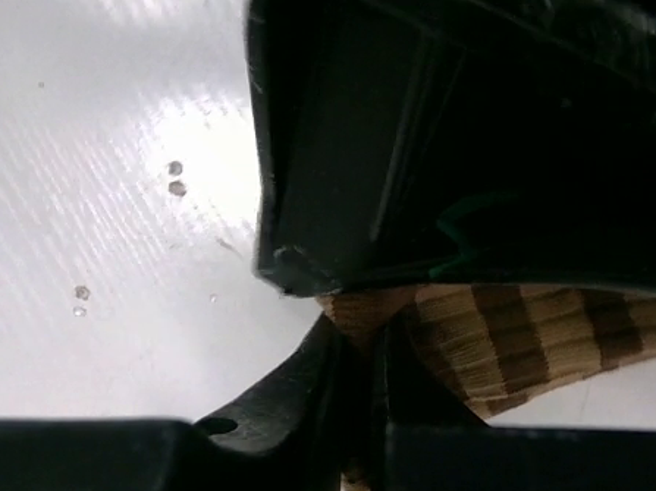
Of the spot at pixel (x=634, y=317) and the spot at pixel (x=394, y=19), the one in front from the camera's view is the spot at pixel (x=394, y=19).
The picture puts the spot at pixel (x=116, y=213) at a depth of 16 cm.
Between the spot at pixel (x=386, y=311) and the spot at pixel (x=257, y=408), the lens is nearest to the spot at pixel (x=257, y=408).
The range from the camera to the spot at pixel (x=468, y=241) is 9 cm.
